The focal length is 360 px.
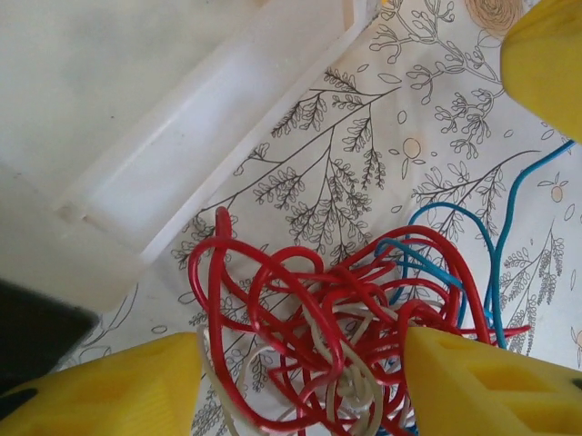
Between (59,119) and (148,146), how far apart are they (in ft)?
0.17

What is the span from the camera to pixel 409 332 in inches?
3.52

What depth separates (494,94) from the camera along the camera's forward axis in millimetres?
170

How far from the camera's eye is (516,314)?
0.16 metres

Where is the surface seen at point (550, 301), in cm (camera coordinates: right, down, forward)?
(12.4, 4.0, 17.0)

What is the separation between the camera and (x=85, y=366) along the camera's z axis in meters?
0.07

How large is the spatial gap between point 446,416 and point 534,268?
0.429 feet

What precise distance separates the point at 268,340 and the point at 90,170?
0.250 ft

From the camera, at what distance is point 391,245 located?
0.446 ft

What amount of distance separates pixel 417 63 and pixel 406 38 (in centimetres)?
1.2

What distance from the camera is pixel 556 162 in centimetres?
18.0

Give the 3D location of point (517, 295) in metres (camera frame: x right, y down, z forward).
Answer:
(0.104, 0.036, 0.163)

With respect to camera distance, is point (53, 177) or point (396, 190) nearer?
point (53, 177)

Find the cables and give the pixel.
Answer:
(318, 309)

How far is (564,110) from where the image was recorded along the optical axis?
0.08 metres

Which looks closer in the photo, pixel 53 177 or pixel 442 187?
pixel 53 177

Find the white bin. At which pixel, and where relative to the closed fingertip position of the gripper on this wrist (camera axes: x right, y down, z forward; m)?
[183, 136], offset (-0.027, -0.053, -0.012)

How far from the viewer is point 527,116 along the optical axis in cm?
17.6

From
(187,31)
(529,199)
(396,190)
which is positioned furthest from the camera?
(529,199)
